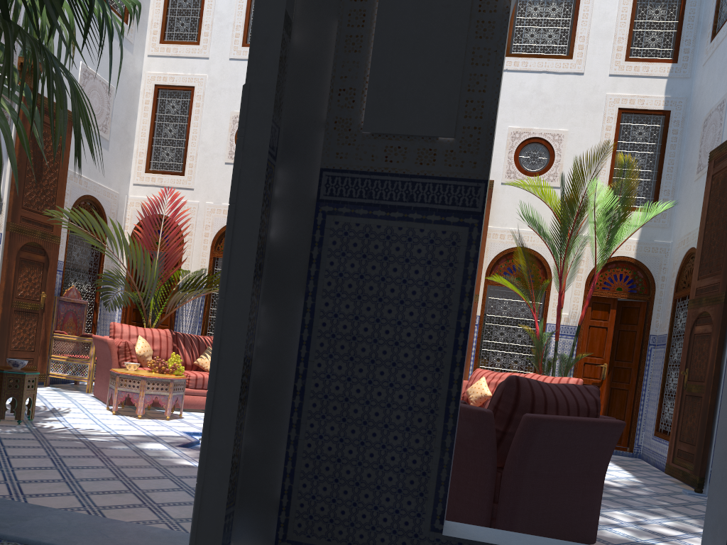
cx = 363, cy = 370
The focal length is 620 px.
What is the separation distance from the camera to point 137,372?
4.68m

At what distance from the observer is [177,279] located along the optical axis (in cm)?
641

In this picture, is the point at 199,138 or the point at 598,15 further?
the point at 199,138

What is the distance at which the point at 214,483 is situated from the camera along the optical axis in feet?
4.99

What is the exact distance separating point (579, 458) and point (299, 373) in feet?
4.15

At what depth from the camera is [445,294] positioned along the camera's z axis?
1701 millimetres

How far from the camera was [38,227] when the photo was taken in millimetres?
5462

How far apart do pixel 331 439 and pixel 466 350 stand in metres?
0.45

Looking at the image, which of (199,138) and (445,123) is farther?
(199,138)

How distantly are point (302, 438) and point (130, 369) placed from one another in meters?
3.46

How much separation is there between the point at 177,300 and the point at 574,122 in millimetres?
4172

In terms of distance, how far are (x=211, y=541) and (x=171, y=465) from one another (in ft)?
5.64

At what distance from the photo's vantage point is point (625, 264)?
19.7 feet

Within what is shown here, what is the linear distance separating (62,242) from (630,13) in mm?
5845

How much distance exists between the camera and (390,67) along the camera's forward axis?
171 centimetres

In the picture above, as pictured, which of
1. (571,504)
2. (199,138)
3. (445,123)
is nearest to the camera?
(445,123)

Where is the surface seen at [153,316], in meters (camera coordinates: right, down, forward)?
(-3.16, -0.81, 9.35)

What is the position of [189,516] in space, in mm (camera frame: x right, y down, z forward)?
(-649, 545, 2325)

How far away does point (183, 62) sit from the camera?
6773mm

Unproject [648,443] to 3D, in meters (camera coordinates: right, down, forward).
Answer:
(2.64, 0.68, 5.76)

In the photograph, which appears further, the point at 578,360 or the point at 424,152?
the point at 578,360

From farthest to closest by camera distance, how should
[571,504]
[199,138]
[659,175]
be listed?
[199,138] > [659,175] > [571,504]

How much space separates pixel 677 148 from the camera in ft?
19.3
